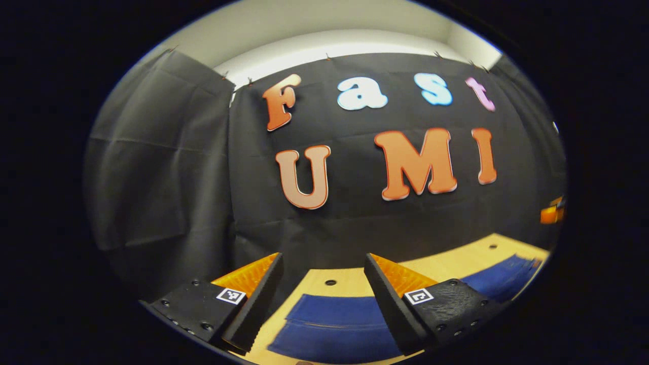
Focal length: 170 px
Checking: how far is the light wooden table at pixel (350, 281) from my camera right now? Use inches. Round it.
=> 25 inches
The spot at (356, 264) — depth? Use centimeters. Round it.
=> 74 centimeters
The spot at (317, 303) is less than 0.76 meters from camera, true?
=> Yep
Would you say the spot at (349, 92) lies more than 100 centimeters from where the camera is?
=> Nope
